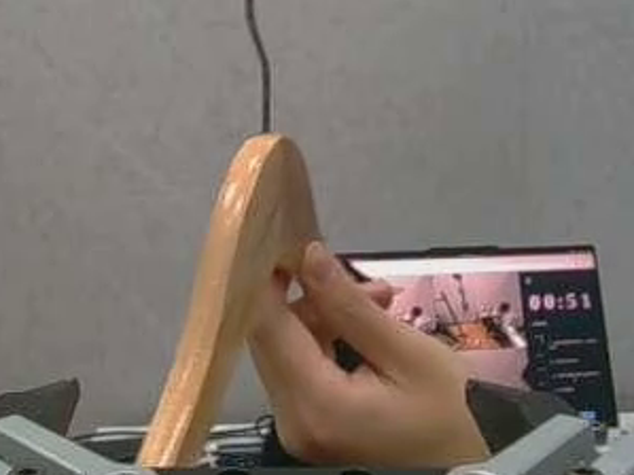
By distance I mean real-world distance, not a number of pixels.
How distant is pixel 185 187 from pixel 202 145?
6.6 cm

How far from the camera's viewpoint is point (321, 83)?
1.191 m

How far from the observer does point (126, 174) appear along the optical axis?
1.174 m

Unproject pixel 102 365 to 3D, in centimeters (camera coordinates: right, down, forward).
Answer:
(-31.3, 18.7, 119.5)

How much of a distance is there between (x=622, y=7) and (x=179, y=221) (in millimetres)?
708

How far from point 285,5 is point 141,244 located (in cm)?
40.2

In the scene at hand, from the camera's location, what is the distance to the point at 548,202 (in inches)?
48.77

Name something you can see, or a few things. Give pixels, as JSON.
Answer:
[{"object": "wooden hanger", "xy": [225, 285]}]

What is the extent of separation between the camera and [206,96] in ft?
3.859

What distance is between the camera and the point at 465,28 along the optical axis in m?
1.204

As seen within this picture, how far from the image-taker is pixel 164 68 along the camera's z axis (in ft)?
3.828

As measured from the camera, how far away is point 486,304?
105.0cm

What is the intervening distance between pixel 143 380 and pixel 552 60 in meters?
0.752

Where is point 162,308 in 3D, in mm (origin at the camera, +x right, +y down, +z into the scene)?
(-226, 103, 1196)

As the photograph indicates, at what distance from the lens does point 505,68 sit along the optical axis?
121.5 cm
